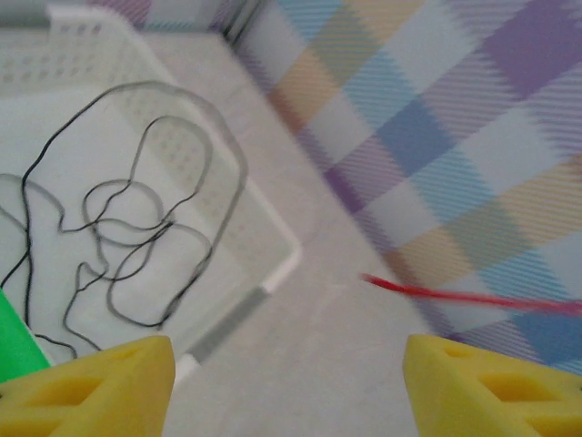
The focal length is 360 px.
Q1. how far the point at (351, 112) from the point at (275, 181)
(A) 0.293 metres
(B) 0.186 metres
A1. B

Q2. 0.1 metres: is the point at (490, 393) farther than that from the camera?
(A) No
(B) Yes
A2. A

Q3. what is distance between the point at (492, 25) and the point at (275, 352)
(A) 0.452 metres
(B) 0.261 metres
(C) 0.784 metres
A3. A

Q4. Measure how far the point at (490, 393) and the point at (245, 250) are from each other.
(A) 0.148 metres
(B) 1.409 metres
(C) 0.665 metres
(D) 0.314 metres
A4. D

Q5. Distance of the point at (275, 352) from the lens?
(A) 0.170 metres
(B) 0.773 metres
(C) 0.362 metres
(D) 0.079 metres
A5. C

